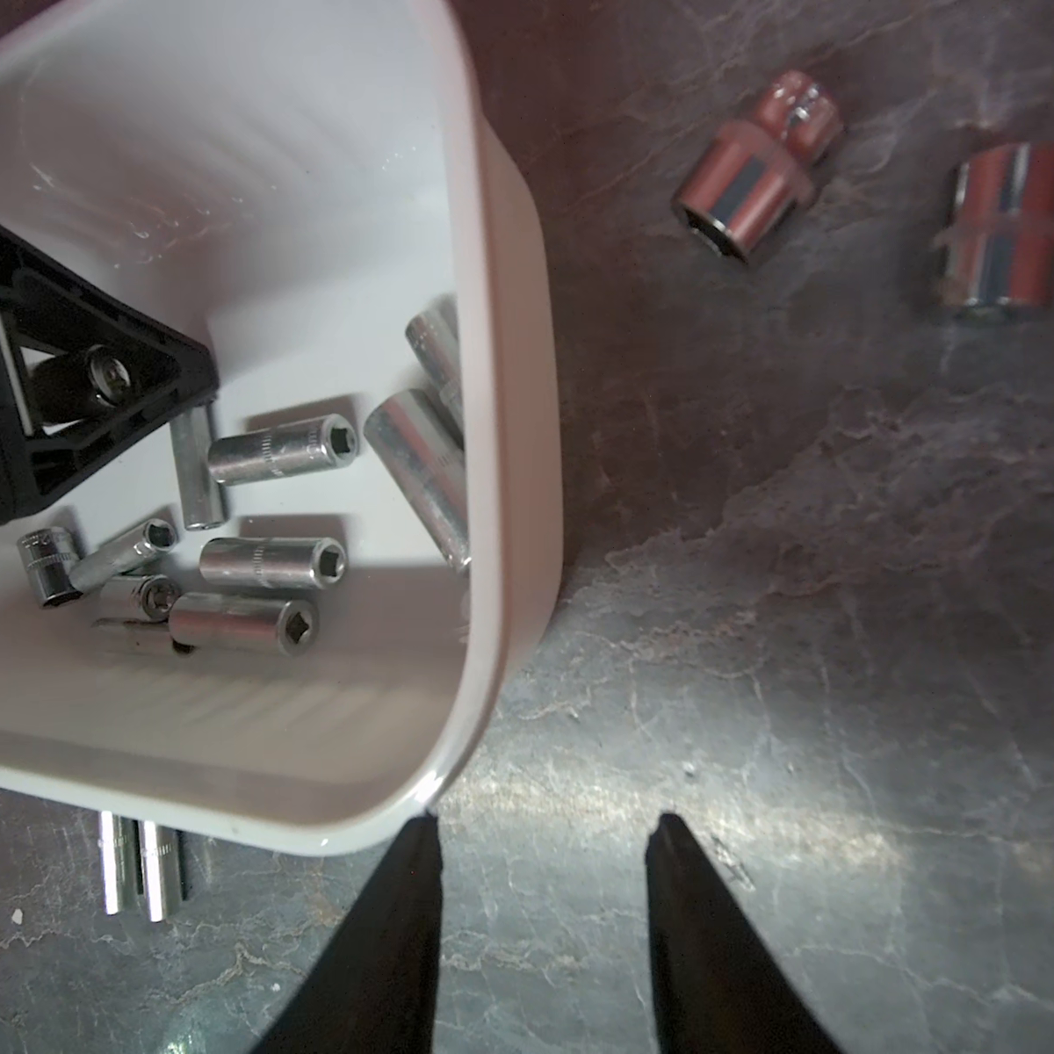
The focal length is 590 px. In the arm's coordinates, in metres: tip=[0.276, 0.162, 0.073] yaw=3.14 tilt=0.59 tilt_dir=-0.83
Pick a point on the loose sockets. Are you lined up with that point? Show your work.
Loose sockets: pixel (271, 560)
Going straight down, the gripper lands at: (641, 720)
Error right in the picture ≈ -0.113 m
Error up in the picture ≈ 0.035 m
Picture right, in the arm's axes = (cos(yaw), sin(yaw)) = (cos(3.14), sin(3.14)) = (-1.000, 0.002)
Picture up, in the arm's axes = (-sin(yaw), cos(yaw)) = (-0.002, -1.000)
Move = error right · picture right + error up · picture up = -0.113 · (-1.000, 0.002) + 0.035 · (-0.002, -1.000) = (0.113, -0.035) m
Target = tip + move = (0.276, 0.162) + (0.113, -0.035) = (0.389, 0.127) m
Distance to move = √(0.113² + (-0.035)²) = 0.118 m
Lined up (within 0.02 m)? 0.118 ≥ 0.02, so no
